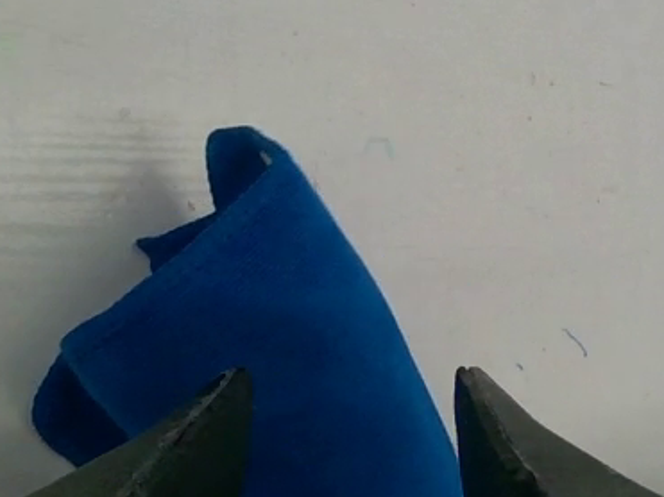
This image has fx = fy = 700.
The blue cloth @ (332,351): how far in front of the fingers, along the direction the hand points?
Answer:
9 mm
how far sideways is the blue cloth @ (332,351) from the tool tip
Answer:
Left 5 mm
